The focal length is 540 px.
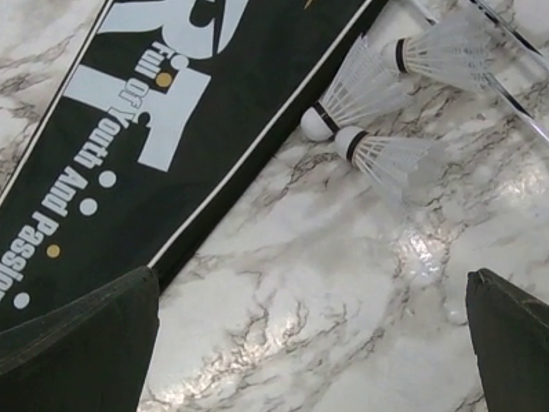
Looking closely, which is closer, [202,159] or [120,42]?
[202,159]

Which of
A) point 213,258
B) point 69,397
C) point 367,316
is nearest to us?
point 69,397

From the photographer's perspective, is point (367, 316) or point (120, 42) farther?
point (120, 42)

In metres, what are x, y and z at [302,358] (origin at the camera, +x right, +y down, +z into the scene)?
(0.020, 0.106, 0.372)

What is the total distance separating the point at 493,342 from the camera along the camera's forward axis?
122 millimetres

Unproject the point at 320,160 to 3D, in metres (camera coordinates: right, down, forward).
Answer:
(0.036, -0.035, 0.413)

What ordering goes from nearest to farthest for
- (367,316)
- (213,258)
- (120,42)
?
1. (367,316)
2. (213,258)
3. (120,42)

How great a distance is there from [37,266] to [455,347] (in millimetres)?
297

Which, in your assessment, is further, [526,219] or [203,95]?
[203,95]

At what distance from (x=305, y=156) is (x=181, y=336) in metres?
0.160

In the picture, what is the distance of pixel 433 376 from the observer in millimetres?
357

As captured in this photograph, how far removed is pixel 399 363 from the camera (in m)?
0.363

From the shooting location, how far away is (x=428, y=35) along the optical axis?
385mm

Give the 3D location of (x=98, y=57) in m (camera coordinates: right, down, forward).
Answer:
(-0.136, -0.116, 0.438)

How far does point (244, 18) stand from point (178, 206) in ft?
0.523

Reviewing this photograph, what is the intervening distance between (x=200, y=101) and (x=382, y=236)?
171mm

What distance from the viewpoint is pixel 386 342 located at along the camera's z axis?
0.368m

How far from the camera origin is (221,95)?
41.7 centimetres

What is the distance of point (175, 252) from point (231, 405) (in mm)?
112

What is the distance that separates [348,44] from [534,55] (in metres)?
0.152

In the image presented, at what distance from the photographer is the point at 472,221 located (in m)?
0.385

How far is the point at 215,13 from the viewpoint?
0.439m

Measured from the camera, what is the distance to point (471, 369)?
356 mm
